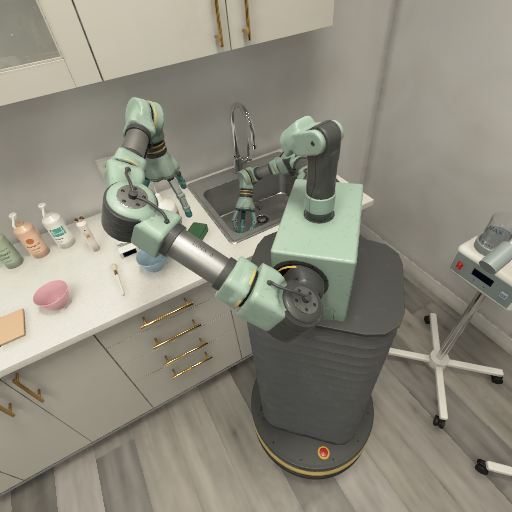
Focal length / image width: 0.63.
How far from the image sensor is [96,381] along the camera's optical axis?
128.1 cm

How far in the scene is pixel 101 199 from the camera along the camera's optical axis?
145.6 cm

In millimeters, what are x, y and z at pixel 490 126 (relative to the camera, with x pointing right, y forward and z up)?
(1028, 1442, 568)

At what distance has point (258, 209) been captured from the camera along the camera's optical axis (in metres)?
1.534

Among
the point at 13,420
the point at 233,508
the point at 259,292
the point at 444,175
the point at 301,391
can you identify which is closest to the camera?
the point at 259,292

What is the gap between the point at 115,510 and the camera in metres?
1.461

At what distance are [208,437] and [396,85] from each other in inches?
81.89

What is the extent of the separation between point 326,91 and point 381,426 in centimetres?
170.7

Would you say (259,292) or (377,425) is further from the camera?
(377,425)

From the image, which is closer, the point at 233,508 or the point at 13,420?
the point at 13,420

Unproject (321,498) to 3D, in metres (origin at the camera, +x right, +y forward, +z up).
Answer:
(0.285, 1.433, -1.057)

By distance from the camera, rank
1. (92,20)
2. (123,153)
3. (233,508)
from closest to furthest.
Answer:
(123,153) < (92,20) < (233,508)

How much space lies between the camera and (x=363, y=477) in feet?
4.834

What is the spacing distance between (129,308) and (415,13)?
179.9 cm

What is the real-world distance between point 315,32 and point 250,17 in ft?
2.044

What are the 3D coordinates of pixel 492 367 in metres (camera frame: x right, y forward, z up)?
(1.208, 1.679, -0.569)

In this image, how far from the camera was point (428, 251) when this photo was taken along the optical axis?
6.709ft

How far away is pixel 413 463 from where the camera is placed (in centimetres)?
149.5

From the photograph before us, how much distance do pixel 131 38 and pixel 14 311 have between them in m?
0.951

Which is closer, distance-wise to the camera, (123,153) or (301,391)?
(123,153)

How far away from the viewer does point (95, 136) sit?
1292mm

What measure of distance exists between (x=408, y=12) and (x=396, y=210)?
1.056m

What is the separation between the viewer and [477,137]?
4.951 ft
